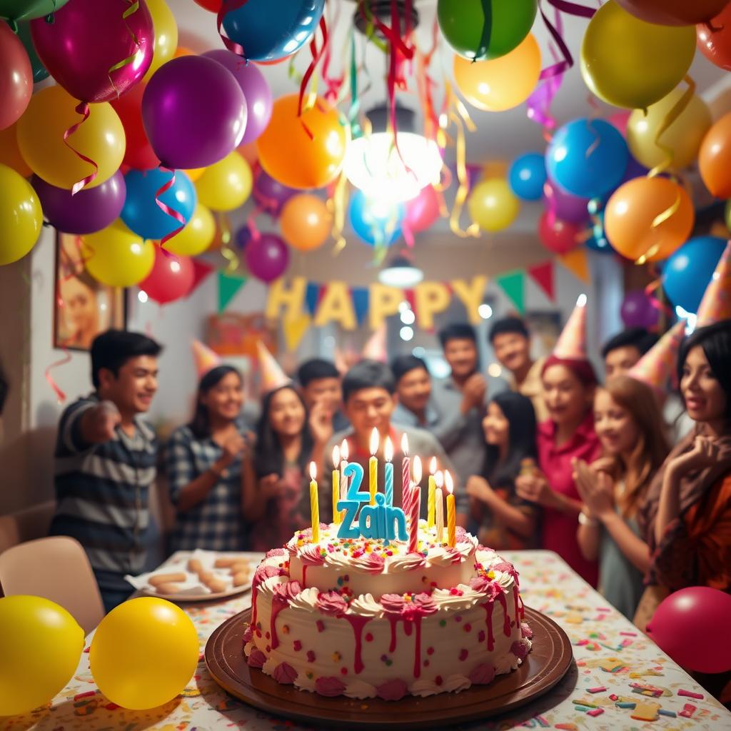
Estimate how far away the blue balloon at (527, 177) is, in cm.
362.7
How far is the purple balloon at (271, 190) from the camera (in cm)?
375.2
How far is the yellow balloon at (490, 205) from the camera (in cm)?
385.9
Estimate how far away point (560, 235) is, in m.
3.961
